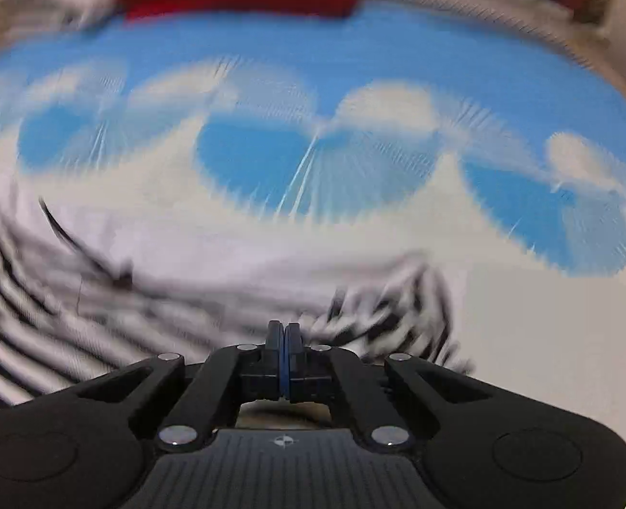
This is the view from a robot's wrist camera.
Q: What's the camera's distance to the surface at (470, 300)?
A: The surface at (470, 300) sits about 26.7 cm away.
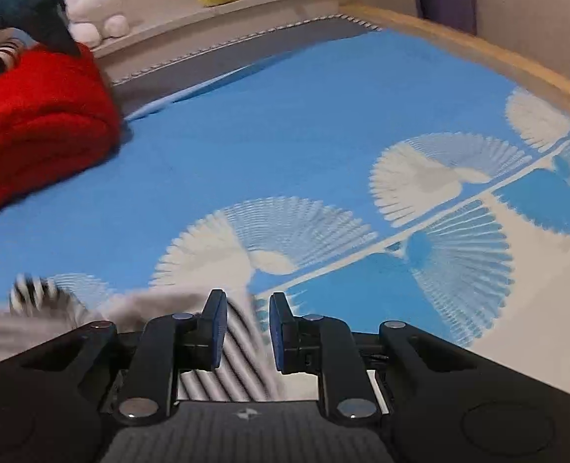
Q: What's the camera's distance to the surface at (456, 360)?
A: The surface at (456, 360) sits about 7.5 cm away.
